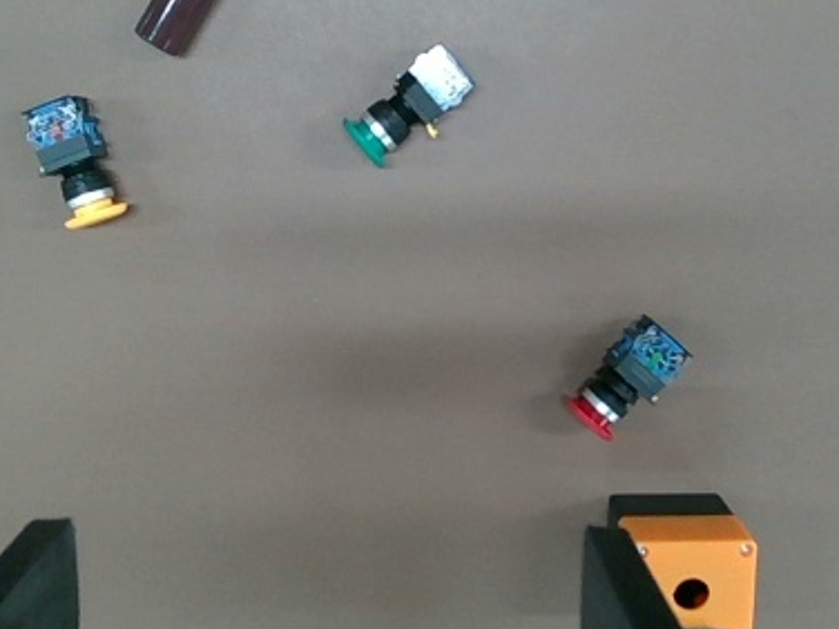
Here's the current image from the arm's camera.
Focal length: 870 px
- How much should the claw move across and up or down to aim at the orange box at (690, 567), in mm?
- Right: 194 mm / down: 186 mm
- If the hand keeps moving straight where it points, how far until the fingertips are level with the orange box at (690, 567), in mm?
- 337 mm
